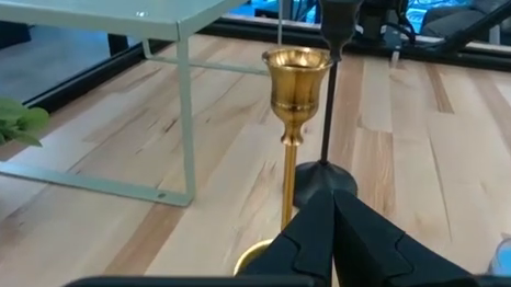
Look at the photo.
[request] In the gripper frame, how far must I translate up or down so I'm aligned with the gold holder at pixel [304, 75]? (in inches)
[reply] That's 1.2in up, gripper frame.
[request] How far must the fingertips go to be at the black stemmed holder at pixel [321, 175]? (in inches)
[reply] Close to 8.8in.
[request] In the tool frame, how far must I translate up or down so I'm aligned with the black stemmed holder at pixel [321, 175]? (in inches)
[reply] Move the gripper 3.3in down.
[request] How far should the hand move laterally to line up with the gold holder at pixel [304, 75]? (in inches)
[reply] 0.3in to the left, approximately.
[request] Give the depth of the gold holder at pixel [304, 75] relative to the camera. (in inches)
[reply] Maybe 6.2in.
